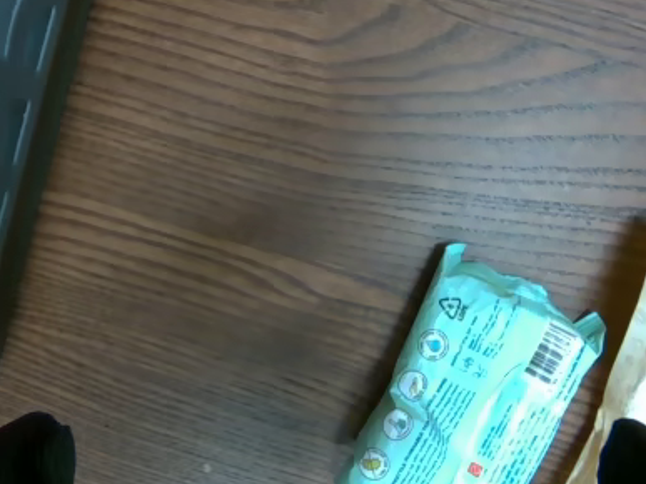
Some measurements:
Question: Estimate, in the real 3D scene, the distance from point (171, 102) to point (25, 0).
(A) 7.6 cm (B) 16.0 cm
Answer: A

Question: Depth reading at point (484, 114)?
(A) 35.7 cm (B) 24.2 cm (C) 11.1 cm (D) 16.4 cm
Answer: B

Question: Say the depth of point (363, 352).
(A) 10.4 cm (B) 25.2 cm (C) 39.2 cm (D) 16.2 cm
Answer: B

